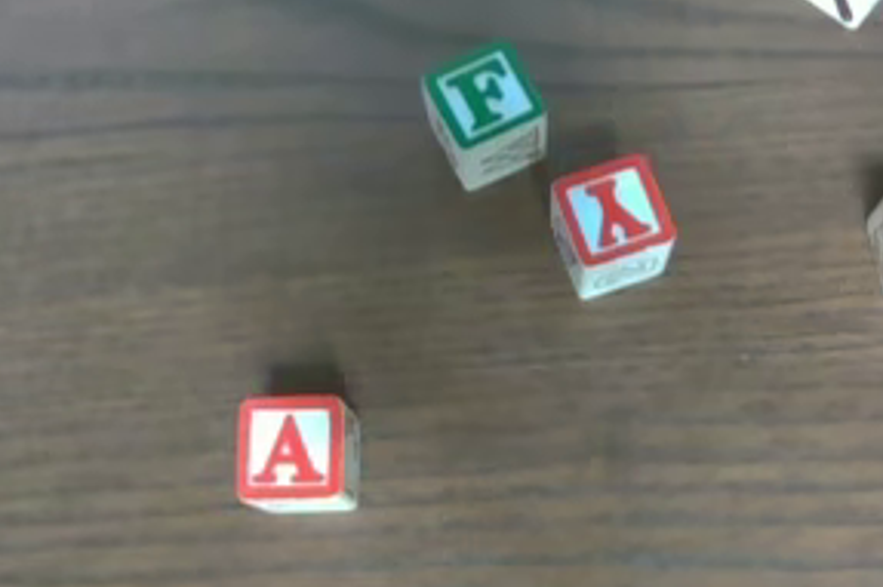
**Question:** need width of the red-lettered cube at (299,450)
Give it in centimeters.
**Answer:** 3.4 centimeters.

**Question:** need width of the green-faced cube at (484,102)
Give it in centimeters.
**Answer:** 3.4 centimeters.

**Question:** Give me the range from the camera to the red-lettered cube at (299,450). Give it in centimeters.
**Answer:** 28.7 centimeters.

**Question:** Depth reading at the green-faced cube at (484,102)? Give it in centimeters.
**Answer:** 30.8 centimeters.

**Question:** Find the real distance, not the image one, between the green-faced cube at (484,102) and the red-lettered cube at (299,450). Give it in centimeters.
**Answer:** 12.0 centimeters.

